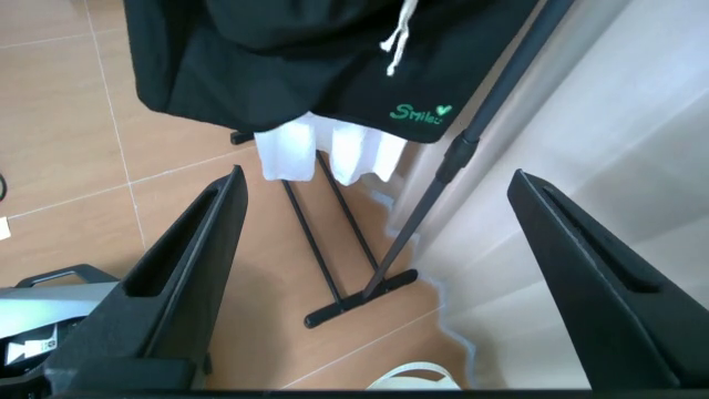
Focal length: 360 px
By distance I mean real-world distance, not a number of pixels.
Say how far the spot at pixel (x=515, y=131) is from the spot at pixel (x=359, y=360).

0.766 m

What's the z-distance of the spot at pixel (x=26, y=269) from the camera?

1.022 m

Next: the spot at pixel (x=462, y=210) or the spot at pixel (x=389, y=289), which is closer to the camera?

The spot at pixel (x=462, y=210)

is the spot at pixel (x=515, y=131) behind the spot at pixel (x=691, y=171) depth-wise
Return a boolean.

True

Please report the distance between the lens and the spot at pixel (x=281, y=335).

1.051 m

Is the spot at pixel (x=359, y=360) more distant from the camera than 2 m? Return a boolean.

False

